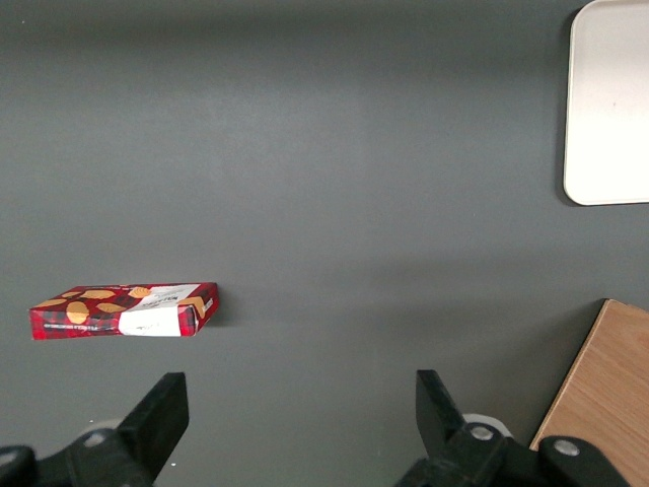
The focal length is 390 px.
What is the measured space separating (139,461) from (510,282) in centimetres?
56.2

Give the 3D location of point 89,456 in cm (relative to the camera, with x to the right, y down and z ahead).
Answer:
(-5.5, 4.8, 9.1)

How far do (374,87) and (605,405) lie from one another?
0.515 metres

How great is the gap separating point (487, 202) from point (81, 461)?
1.820 feet

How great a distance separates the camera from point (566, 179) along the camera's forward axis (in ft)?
1.784

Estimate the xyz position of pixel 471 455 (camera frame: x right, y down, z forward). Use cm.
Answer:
(3.2, 4.6, 8.8)

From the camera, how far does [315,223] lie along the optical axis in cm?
56.2

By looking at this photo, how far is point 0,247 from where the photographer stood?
46.7 cm

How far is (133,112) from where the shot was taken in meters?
0.541

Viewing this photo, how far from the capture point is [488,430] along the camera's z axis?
9.9cm

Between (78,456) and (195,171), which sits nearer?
(78,456)

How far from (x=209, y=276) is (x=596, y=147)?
1.885ft

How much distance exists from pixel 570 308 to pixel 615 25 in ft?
1.254

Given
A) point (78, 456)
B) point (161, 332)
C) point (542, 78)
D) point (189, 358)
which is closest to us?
point (78, 456)

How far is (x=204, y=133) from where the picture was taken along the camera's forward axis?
0.544 meters

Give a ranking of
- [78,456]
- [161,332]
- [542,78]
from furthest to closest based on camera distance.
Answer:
[542,78], [161,332], [78,456]

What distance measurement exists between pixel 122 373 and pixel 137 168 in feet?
1.025

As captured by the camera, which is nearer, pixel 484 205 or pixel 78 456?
pixel 78 456

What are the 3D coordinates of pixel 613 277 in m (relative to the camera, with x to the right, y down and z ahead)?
(0.413, 0.041, 0.565)

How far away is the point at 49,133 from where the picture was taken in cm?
54.8

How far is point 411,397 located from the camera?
614 mm

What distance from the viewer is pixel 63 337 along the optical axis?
47.7 cm

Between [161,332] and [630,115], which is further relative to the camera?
[630,115]
